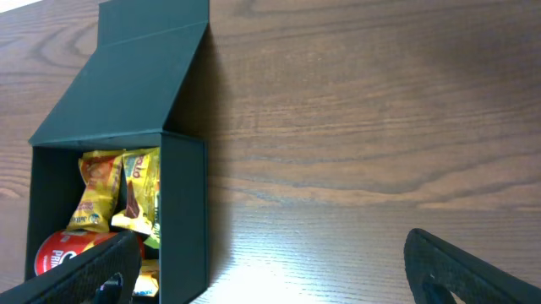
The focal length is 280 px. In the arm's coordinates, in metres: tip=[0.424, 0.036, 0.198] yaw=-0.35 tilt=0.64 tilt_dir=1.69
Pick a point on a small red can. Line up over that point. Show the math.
Small red can: at (66, 244)
Spot straight below the gripper: (332, 209)
Offset right in the picture ≈ -0.297 m
Offset up in the picture ≈ -0.046 m
Picture right, in the arm's axes = (cos(yaw), sin(yaw)) = (cos(-0.35), sin(-0.35)) = (0.939, -0.343)
Picture up, in the arm's axes = (-sin(yaw), cos(yaw)) = (0.343, 0.939)
Move = offset right × picture right + offset up × picture up = -0.297 × (0.939, -0.343) + (-0.046) × (0.343, 0.939) = (-0.295, 0.059) m
Target = tip + move = (0.424, 0.036) + (-0.295, 0.059) = (0.129, 0.095) m
Length of the move = √((-0.295)² + 0.059²) = 0.301 m
Lined up to begin with (within 0.02 m)? 0.301 ≥ 0.02, so no
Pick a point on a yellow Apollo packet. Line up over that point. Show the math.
Yellow Apollo packet: at (100, 163)
Spot straight below the gripper: (332, 209)
Offset right in the picture ≈ -0.297 m
Offset up in the picture ≈ 0.052 m
Picture right, in the arm's axes = (cos(yaw), sin(yaw)) = (cos(-0.35), sin(-0.35)) = (0.939, -0.343)
Picture up, in the arm's axes = (-sin(yaw), cos(yaw)) = (0.343, 0.939)
Move = offset right × picture right + offset up × picture up = -0.297 × (0.939, -0.343) + 0.052 × (0.343, 0.939) = (-0.261, 0.151) m
Target = tip + move = (0.424, 0.036) + (-0.261, 0.151) = (0.163, 0.187) m
Length of the move = √((-0.261)² + 0.151²) = 0.302 m
Lined up to begin with (within 0.02 m)? 0.302 ≥ 0.02, so no
